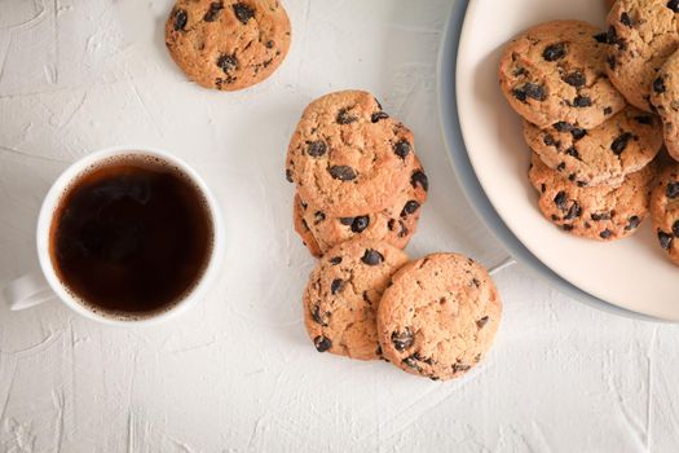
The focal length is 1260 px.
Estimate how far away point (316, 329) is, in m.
0.634
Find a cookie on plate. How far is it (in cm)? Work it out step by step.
Pixel: (599, 148)
Edges: (530, 148), (661, 141)
Size in pixels = √((661 - 530)² + (148 - 141)²) = 131 px
Real size ≈ 6.1 cm
Depth = focal length × real size / size in pixels = 1260 × 6.1 / 131 = 58.7 cm
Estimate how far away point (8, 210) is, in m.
0.666
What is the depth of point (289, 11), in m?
0.655
